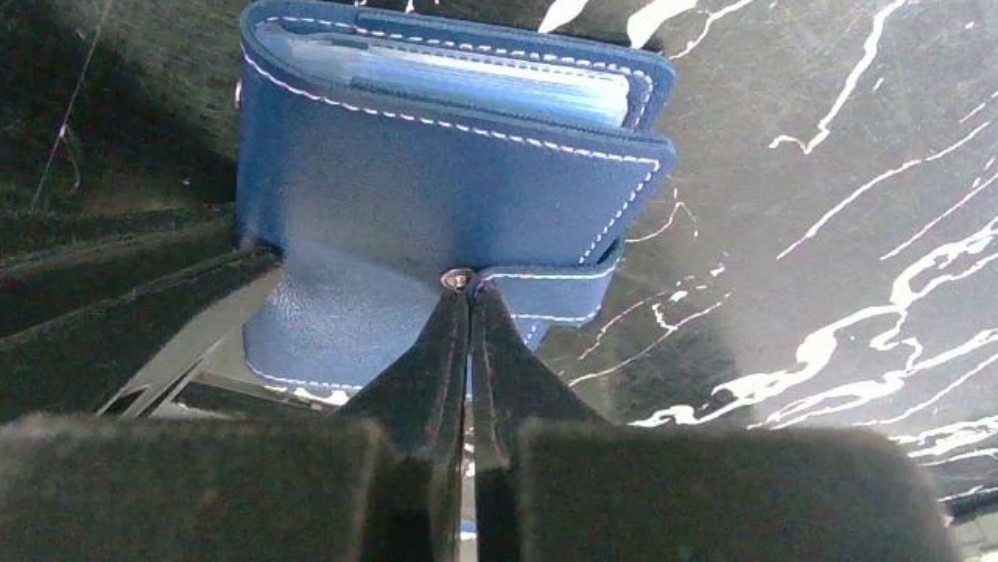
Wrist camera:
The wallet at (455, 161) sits 1.6 inches from the gripper's fingertips.
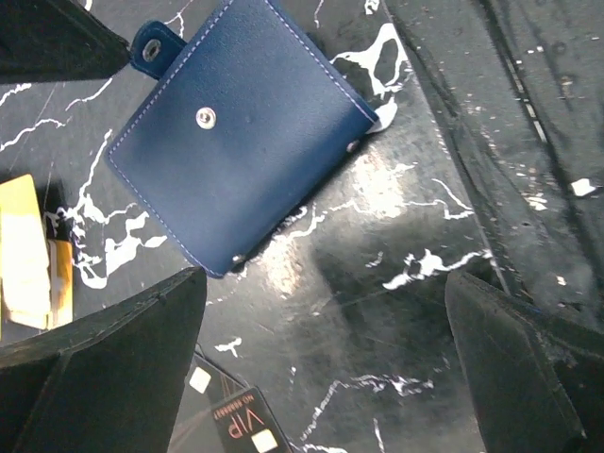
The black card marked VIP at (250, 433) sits 4.2 inches from the gripper's fingertips.
